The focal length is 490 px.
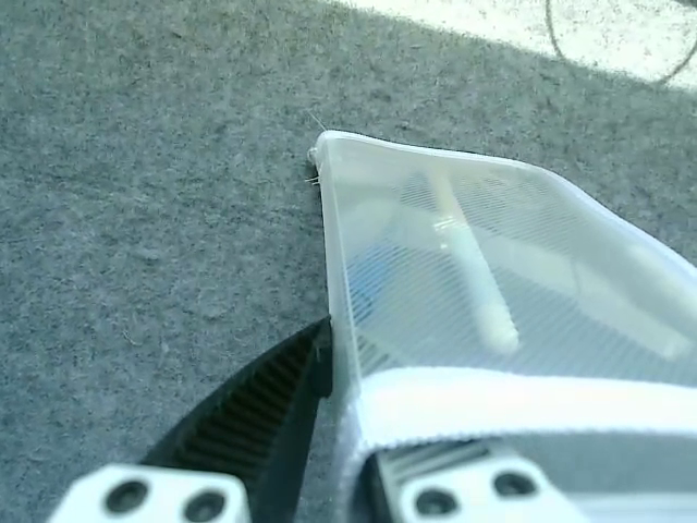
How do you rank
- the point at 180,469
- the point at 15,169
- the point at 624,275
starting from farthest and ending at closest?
1. the point at 15,169
2. the point at 624,275
3. the point at 180,469

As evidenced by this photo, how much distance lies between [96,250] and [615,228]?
27.9 cm

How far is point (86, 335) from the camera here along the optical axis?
0.892 feet

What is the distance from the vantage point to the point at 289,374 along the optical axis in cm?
11.5

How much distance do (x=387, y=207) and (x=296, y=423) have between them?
15.2cm

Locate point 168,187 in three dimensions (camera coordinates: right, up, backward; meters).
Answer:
(-0.099, 0.041, -0.273)

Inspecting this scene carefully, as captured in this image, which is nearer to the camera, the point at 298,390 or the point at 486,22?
the point at 298,390

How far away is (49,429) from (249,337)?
0.120 metres

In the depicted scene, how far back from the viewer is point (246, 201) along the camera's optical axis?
0.276 meters

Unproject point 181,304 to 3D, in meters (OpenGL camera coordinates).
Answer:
(-0.092, -0.023, -0.274)

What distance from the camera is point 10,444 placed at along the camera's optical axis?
270 mm

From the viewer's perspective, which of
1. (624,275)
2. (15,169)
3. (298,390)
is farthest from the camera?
(15,169)

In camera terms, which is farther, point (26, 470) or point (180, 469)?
point (26, 470)

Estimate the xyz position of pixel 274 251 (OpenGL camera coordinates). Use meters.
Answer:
(-0.041, 0.006, -0.277)

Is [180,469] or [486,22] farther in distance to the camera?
[486,22]

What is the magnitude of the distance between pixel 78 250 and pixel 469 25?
252 millimetres

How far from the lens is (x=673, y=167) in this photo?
0.289 meters

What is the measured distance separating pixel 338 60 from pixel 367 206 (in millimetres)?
96

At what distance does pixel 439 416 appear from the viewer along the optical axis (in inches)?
3.62

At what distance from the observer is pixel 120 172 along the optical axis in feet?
0.892

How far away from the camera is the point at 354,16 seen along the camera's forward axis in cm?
27.8

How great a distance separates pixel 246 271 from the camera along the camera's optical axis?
27.6 centimetres

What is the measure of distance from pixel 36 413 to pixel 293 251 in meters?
0.167
